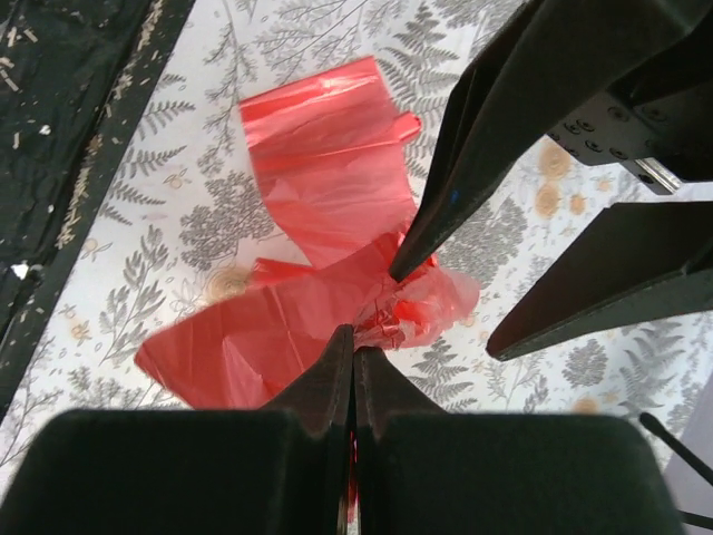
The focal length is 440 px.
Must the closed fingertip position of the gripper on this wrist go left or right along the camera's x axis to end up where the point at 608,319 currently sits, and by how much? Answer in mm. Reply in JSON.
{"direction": "right", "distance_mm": 82}

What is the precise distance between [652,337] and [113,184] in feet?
1.893

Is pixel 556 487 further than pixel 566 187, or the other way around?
pixel 566 187

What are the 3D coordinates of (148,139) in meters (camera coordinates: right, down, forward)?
(-0.148, -0.094, 0.309)

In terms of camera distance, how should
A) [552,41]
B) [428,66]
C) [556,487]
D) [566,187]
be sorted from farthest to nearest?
[566,187], [428,66], [552,41], [556,487]

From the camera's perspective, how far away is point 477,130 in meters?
0.115

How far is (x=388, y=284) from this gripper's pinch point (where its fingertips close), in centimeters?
2.4

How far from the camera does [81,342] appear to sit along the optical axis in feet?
1.040

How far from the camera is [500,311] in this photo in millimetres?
433

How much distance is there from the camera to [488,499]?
0.097 feet

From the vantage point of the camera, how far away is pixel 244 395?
0.578 feet

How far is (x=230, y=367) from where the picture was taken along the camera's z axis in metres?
0.180

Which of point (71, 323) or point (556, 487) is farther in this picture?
point (71, 323)

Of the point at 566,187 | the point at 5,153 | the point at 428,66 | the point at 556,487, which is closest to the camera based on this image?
the point at 556,487

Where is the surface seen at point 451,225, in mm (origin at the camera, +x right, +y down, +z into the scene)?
(30, -15, 139)

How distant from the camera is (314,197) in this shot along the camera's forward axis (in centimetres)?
34.6

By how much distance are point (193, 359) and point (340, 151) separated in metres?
0.215

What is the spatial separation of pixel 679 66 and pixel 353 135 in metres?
0.265

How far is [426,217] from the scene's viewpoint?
0.150m

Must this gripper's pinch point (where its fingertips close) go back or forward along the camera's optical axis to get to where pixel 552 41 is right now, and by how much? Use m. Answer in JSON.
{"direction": "back", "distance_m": 0.060}

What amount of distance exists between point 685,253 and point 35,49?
370mm

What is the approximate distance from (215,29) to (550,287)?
29.0cm

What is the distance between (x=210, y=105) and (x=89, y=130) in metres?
0.084

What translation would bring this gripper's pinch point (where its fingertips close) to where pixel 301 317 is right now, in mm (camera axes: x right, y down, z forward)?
(-21, -1, 31)

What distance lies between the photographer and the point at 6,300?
0.301m

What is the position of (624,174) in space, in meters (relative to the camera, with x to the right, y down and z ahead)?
(0.282, -0.103, 0.457)
